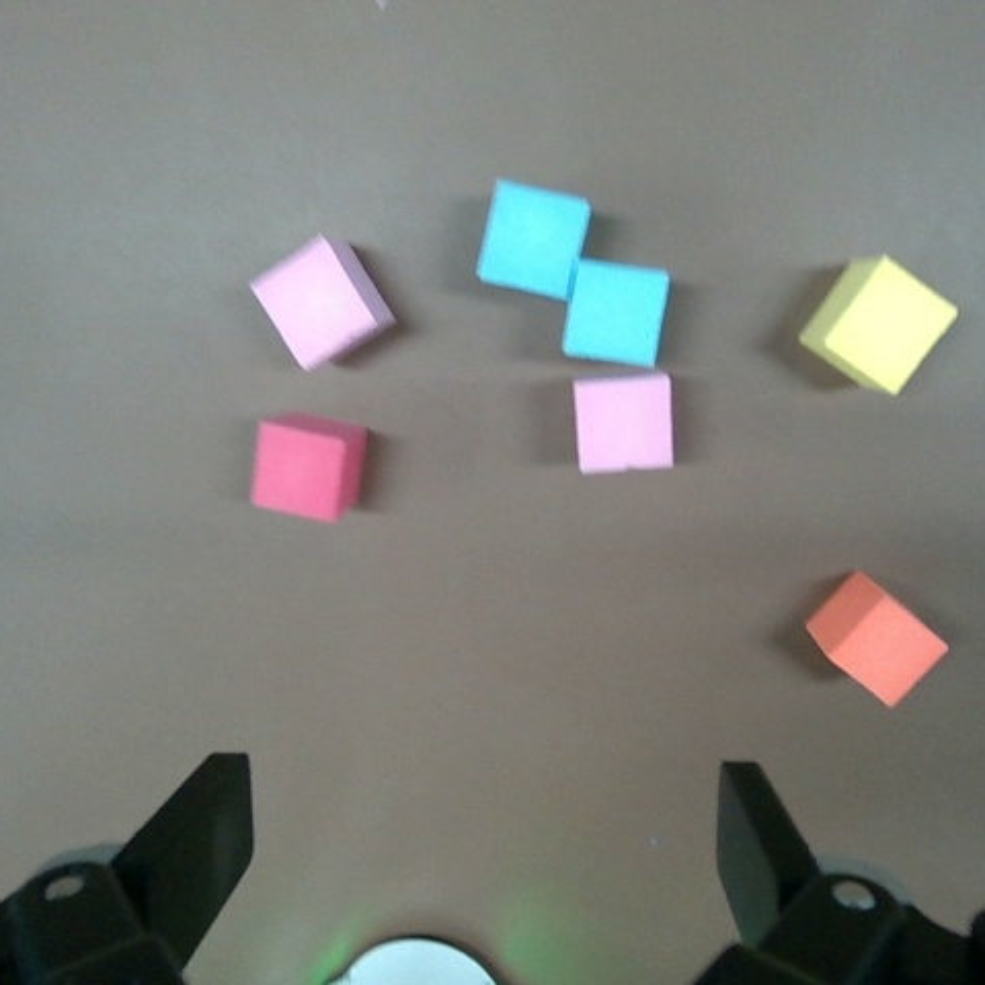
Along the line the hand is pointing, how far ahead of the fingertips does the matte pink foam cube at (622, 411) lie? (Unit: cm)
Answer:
roughly 37.0 cm
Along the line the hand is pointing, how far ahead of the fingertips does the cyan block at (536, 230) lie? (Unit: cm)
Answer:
roughly 35.6 cm
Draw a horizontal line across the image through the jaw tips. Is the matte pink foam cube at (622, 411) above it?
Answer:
yes
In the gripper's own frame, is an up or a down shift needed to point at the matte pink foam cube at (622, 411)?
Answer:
up
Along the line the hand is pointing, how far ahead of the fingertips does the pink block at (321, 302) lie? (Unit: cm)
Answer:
roughly 36.7 cm
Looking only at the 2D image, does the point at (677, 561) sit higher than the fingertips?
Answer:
yes
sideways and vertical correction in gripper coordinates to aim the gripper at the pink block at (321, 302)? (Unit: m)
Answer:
left 0.130 m; up 0.160 m
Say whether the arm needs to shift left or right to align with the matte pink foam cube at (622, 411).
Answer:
right
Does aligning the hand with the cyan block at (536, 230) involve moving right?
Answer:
yes
